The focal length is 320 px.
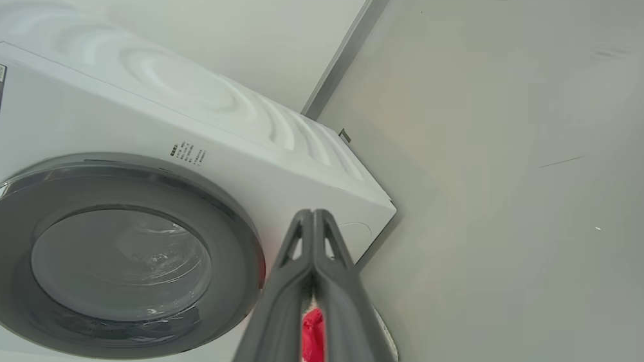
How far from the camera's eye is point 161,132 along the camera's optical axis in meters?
0.460

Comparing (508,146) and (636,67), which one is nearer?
(636,67)

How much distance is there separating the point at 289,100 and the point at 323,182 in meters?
0.635

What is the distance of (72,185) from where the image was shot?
1.365 ft

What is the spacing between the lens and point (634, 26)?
42.6 cm

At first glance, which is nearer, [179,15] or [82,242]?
[82,242]

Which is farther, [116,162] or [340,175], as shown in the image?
[340,175]

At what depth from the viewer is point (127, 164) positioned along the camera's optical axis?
1.435 feet

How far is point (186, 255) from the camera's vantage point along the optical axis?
0.572 meters

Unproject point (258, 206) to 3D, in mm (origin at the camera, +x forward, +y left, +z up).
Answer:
(541, 110, -43)

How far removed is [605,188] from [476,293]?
0.217 meters

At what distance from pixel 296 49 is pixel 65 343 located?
3.198 feet

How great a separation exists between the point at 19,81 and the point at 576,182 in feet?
2.400

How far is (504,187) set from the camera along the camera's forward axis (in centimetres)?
50.4

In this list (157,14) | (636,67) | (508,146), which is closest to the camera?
(636,67)

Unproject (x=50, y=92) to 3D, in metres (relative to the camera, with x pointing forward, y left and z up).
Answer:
(0.395, 0.356, 0.118)

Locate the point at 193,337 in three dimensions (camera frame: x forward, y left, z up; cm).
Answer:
(61.1, 26.9, -32.6)

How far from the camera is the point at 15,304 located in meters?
0.466

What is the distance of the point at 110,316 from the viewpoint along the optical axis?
0.586 m

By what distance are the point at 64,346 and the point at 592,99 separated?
96.5cm

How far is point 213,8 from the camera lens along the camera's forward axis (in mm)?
935

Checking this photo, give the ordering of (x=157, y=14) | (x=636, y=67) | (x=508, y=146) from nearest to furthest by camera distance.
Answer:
(x=636, y=67), (x=508, y=146), (x=157, y=14)

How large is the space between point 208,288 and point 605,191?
0.631 m
